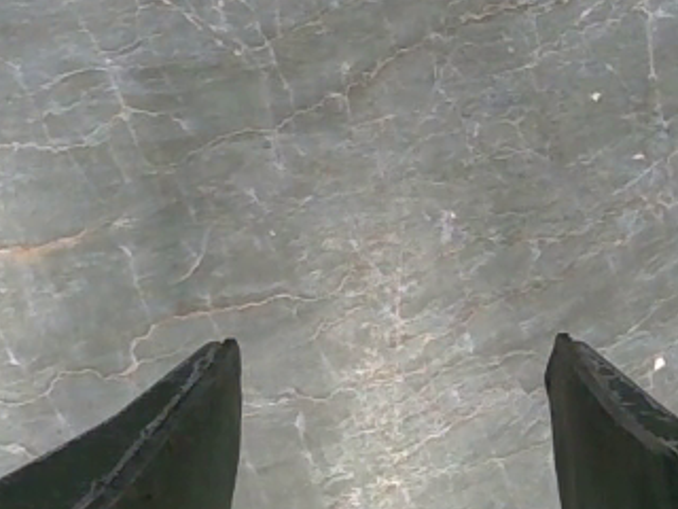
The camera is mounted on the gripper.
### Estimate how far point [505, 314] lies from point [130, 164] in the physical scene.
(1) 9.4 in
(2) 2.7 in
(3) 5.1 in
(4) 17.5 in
(3) 5.1 in

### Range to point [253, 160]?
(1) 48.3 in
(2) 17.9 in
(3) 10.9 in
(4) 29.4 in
(3) 10.9 in

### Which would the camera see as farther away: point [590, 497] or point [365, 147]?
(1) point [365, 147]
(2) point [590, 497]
(1) point [365, 147]

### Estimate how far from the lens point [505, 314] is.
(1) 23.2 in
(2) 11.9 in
(2) 11.9 in

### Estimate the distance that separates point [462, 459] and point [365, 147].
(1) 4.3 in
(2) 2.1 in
(1) 4.3 in

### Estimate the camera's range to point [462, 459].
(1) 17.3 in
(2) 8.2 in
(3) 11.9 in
(3) 11.9 in

